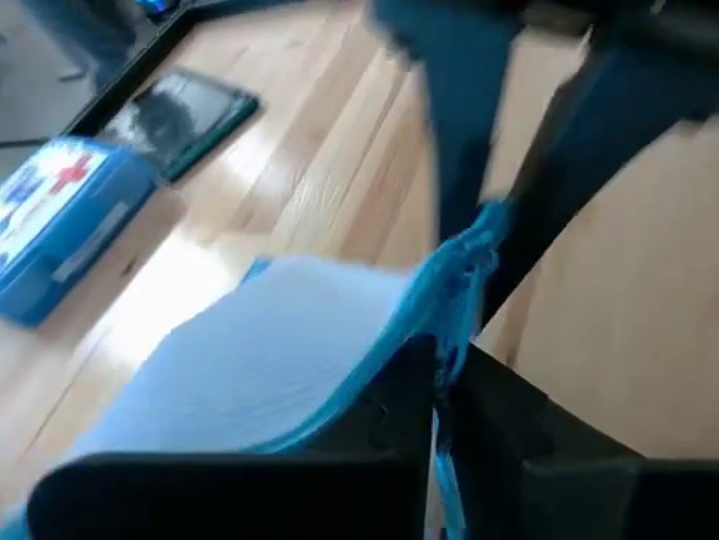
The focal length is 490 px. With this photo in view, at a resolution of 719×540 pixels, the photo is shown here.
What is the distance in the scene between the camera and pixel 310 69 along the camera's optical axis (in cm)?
45.1

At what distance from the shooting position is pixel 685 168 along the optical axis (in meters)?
0.23

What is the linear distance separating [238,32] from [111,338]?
40.9 cm

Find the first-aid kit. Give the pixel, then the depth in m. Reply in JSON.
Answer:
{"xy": [35, 227], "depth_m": 0.369}

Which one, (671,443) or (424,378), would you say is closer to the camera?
(424,378)

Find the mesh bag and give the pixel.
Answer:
(267, 362)

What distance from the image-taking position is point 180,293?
0.33 m

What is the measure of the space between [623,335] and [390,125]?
0.22m

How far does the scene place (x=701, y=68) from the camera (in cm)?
8.5

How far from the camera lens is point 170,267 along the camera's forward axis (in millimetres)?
349

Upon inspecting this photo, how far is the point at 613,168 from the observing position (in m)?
0.10

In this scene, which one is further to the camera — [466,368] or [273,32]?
[273,32]

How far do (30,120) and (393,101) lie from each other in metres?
3.75

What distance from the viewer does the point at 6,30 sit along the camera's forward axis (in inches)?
153.57

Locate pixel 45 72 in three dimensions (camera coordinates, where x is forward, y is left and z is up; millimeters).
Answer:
(3760, 2342, 1474)

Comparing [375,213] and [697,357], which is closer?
[697,357]

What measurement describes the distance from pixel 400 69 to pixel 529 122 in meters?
0.14

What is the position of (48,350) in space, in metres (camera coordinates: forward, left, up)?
(0.346, 0.214, -0.056)

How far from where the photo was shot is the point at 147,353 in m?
0.31
